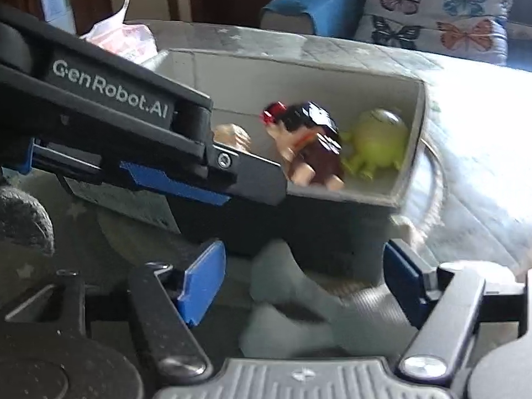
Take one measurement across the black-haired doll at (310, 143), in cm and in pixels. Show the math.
Actual size ≈ 4.7 cm
Edges: (282, 157), (337, 131)
Size in pixels = √((337 - 282)² + (157 - 131)²) = 61 px
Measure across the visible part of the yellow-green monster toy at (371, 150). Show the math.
Actual size ≈ 5.8 cm
Edges: (365, 178), (381, 109)
Size in pixels = √((381 - 365)² + (178 - 109)²) = 71 px
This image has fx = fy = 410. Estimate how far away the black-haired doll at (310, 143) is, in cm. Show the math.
Distance = focal length · actual size / size in pixels = 410 · 4.7 / 61 = 31.6 cm
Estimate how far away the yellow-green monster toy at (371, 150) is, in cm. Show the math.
Distance = focal length · actual size / size in pixels = 410 · 5.8 / 71 = 33.5 cm
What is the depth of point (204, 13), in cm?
252.1
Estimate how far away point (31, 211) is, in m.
0.10
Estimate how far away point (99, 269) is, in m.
0.25
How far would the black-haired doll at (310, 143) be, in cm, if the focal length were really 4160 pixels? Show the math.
Distance = focal length · actual size / size in pixels = 4160 · 4.7 / 61 = 320.5 cm
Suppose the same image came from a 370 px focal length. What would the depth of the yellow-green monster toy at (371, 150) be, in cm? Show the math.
Distance = focal length · actual size / size in pixels = 370 · 5.8 / 71 = 30.2 cm
